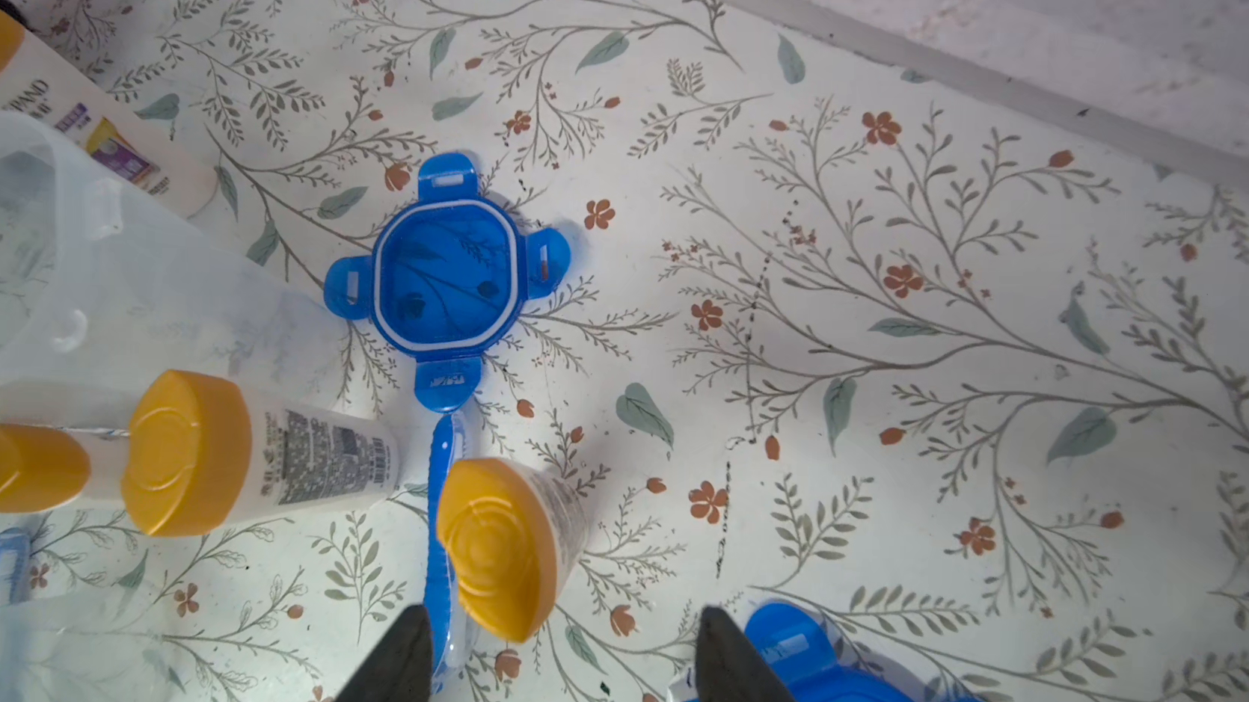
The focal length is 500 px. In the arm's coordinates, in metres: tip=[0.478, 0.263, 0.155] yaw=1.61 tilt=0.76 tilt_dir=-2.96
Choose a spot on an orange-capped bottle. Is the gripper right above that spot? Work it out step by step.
Orange-capped bottle: pixel (505, 543)
Spot straight below the gripper: (605, 568)
Error right in the picture ≈ -0.016 m
Error up in the picture ≈ 0.015 m
Picture right, in the arm's axes = (cos(yaw), sin(yaw)) = (cos(1.61), sin(1.61)) = (-0.039, 0.999)
Picture up, in the arm's axes = (-sin(yaw), cos(yaw)) = (-0.999, -0.039)
Move = error right × picture right + error up × picture up = -0.016 × (-0.039, 0.999) + 0.015 × (-0.999, -0.039) = (-0.014, -0.017) m
Goal = tip + move = (0.478, 0.263) + (-0.014, -0.017) = (0.464, 0.246) m
Length of the move = √((-0.014)² + (-0.017)²) = 0.022 m
Lined up (within 0.02 m)? 0.022 ≥ 0.02, so no
